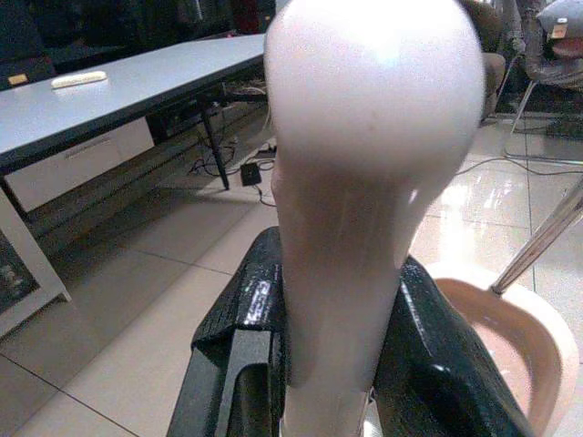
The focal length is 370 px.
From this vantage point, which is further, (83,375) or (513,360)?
(83,375)

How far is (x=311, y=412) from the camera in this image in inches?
3.13

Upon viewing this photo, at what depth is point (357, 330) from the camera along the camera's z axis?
6.3cm

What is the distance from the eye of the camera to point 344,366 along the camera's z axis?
69mm

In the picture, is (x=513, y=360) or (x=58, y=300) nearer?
(x=513, y=360)

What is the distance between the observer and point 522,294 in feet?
1.46

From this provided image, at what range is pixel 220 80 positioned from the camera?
0.74 metres

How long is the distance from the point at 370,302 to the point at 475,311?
0.48 m

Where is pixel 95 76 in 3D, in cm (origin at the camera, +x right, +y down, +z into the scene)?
(-44.2, -31.1, 82.5)

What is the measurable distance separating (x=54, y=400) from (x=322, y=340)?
40.22 inches

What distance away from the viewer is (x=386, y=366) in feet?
0.22

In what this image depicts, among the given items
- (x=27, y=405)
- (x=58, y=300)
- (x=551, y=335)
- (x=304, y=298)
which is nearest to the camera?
(x=304, y=298)

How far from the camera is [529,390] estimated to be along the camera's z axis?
1.409 ft

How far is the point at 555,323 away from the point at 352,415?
0.45 meters

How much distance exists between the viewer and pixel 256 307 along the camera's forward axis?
0.201 feet

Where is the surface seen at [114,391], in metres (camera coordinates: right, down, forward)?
(-0.404, 0.393, 0.833)

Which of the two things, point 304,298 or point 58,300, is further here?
point 58,300

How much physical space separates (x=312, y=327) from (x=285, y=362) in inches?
0.42

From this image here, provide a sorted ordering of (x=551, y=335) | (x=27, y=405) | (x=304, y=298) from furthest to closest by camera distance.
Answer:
(x=27, y=405) → (x=551, y=335) → (x=304, y=298)

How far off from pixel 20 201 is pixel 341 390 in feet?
3.84

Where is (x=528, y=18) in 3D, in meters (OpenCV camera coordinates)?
(0.774, -0.655, 1.229)

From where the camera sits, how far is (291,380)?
0.07m
